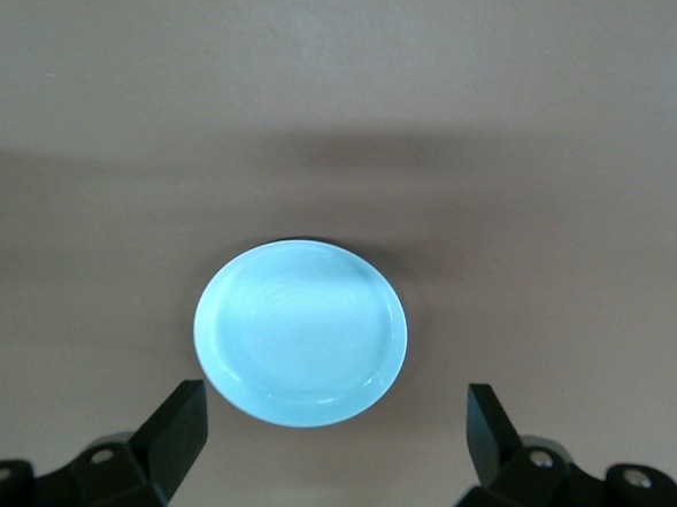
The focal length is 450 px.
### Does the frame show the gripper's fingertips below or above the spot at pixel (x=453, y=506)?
above

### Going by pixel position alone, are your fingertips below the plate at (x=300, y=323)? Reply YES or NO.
YES

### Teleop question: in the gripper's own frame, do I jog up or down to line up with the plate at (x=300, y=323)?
down

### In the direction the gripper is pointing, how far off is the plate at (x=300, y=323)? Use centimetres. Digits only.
23.5

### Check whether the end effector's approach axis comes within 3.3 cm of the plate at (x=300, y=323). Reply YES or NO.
NO

